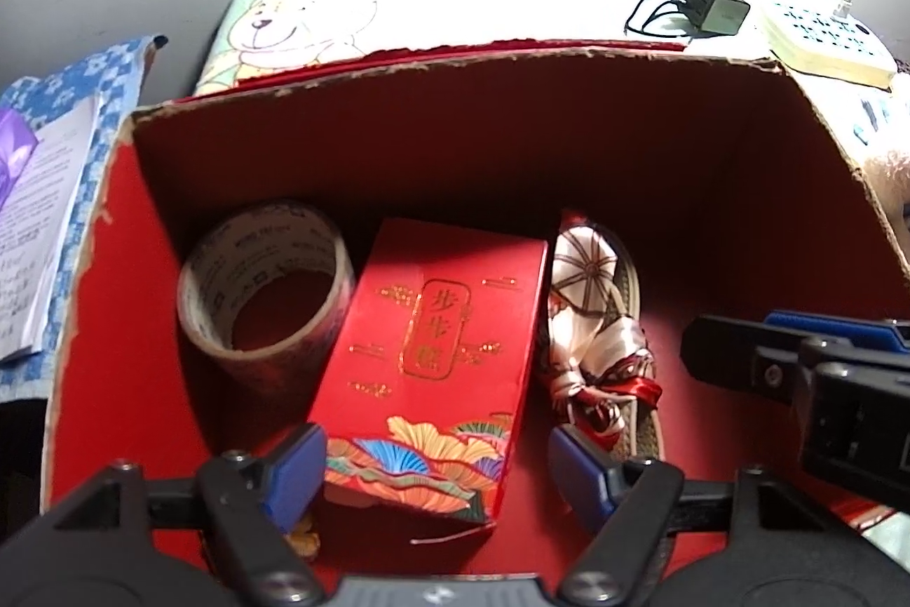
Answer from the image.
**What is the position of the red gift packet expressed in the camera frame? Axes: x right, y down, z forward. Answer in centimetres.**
[-0.8, 3.2, 20.8]

